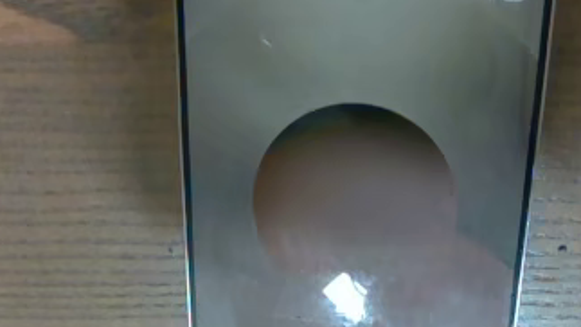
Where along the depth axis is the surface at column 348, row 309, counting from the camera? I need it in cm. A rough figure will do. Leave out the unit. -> 13
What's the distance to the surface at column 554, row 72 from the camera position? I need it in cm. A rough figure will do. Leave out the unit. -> 13
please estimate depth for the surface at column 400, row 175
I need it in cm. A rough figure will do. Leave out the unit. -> 13
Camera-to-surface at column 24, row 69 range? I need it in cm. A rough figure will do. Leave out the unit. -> 15
